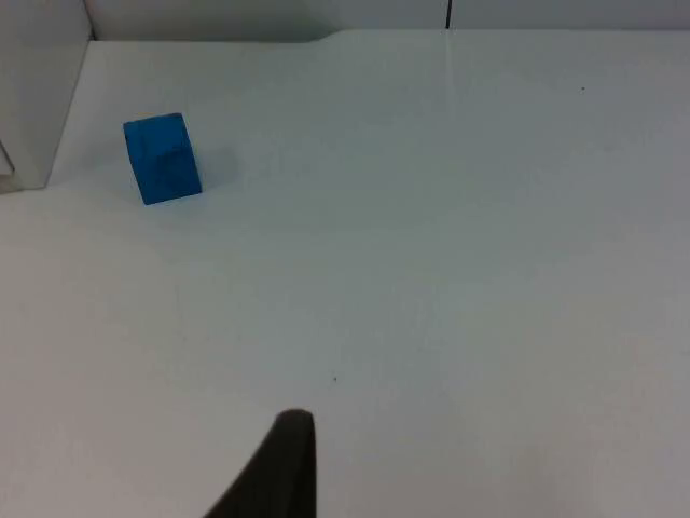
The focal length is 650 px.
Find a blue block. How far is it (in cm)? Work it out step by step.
Position in the image: (163, 159)
Edges: (151, 116), (172, 199)
Size in pixels = sqrt((172 - 151)**2 + (199 - 116)**2) = 86 px
True size ~ 6.8 cm
Distance = focal length * true size / size in pixels = 650 * 6.8 / 86 = 51.4 cm
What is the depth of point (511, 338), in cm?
46.1
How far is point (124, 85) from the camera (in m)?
0.665
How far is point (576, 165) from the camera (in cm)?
57.6
